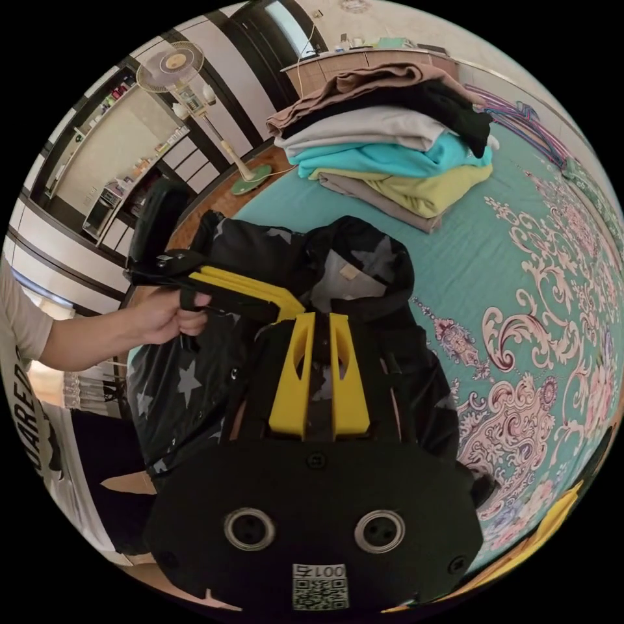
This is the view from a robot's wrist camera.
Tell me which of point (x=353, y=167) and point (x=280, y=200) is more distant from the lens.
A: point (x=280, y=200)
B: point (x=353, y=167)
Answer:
A: point (x=280, y=200)
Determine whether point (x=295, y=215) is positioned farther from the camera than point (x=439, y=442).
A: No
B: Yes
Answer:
B: Yes
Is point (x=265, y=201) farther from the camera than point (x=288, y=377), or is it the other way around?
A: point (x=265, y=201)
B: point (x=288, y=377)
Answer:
A: point (x=265, y=201)
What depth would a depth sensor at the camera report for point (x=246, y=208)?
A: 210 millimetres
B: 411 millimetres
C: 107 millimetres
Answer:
B: 411 millimetres
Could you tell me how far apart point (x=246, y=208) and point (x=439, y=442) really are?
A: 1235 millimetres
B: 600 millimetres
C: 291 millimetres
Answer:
B: 600 millimetres
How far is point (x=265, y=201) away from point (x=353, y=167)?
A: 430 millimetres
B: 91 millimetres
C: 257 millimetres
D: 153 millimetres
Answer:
C: 257 millimetres
